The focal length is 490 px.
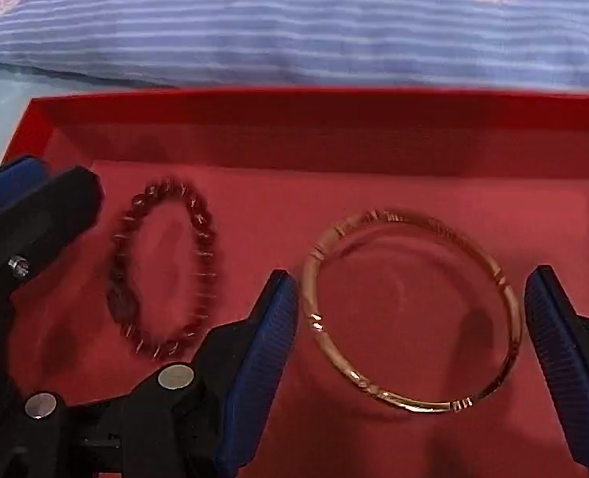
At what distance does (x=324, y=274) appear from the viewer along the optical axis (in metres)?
0.161

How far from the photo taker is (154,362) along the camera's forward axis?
0.172 m

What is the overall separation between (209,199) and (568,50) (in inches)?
5.42

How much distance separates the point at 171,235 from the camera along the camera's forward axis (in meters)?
0.187

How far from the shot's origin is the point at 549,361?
0.299 feet

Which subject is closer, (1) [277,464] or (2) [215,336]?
(2) [215,336]

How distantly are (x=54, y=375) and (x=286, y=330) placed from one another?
12.8cm

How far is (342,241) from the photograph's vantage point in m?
0.162

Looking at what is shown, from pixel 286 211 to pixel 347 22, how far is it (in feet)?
0.231

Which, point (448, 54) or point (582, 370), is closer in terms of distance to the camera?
point (582, 370)

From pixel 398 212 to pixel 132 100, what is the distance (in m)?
0.100

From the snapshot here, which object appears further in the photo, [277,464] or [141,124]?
[141,124]

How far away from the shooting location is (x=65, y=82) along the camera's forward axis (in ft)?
0.856

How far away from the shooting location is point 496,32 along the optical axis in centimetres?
13.8

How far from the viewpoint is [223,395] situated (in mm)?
81

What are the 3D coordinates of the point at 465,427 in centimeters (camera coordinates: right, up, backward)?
(4.7, -5.8, -13.2)

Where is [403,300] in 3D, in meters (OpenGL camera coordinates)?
(0.033, -0.019, -0.150)

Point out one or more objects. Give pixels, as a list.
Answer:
- gold bangle [414, 311]
- dark red bead bracelet [163, 269]
